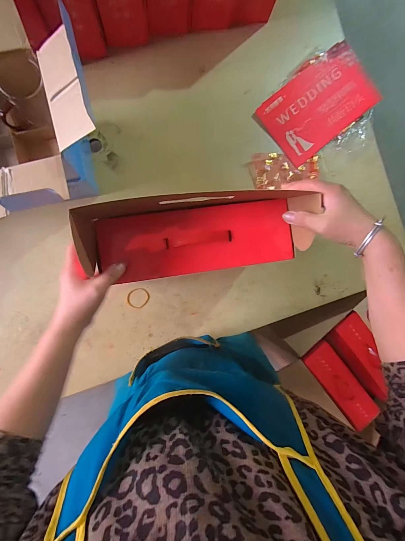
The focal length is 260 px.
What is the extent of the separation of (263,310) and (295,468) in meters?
0.52

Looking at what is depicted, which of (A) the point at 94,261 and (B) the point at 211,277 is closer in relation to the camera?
(A) the point at 94,261

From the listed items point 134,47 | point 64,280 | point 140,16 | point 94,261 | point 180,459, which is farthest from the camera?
point 134,47

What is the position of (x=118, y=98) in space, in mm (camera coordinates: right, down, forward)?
(-219, -447, 677)

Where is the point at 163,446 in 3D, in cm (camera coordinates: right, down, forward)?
(-3.5, 15.8, 23.4)

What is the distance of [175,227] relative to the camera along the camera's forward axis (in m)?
0.44

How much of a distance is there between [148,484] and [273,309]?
1.933 ft

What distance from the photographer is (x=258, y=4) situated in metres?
0.71

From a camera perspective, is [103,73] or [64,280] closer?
[64,280]

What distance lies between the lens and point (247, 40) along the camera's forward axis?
2.483 ft

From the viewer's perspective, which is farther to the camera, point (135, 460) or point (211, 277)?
point (211, 277)

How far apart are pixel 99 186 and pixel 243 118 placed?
441 mm

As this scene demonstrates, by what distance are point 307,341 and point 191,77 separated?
874mm

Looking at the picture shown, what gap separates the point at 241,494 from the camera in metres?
0.20

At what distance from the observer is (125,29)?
25.58 inches

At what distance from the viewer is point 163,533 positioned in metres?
0.17

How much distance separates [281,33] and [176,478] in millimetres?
1060

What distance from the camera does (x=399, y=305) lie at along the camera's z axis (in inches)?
13.11

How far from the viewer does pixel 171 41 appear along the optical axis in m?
0.72

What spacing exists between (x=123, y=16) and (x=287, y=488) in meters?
0.92

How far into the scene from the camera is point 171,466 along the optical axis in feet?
0.70

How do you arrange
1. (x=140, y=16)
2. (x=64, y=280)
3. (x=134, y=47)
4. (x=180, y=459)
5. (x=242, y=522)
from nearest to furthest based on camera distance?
(x=242, y=522) → (x=180, y=459) → (x=64, y=280) → (x=140, y=16) → (x=134, y=47)

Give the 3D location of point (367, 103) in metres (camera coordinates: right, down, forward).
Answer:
(0.484, -0.489, 0.761)
